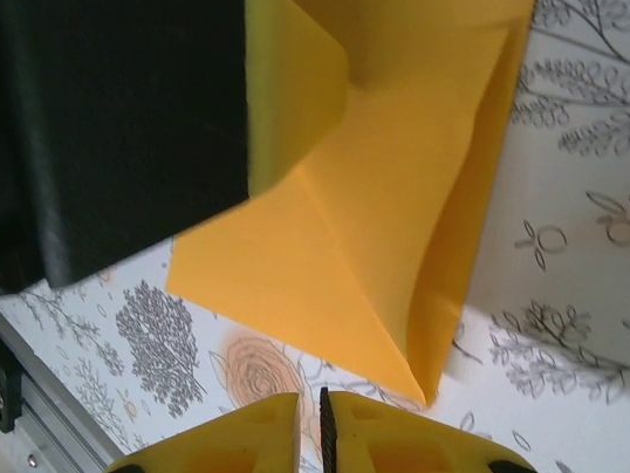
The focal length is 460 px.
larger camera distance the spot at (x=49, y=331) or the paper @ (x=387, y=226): The spot at (x=49, y=331)
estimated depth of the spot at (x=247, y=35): 69 millimetres
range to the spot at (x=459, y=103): 104 millimetres
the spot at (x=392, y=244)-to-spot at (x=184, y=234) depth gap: 48 millimetres
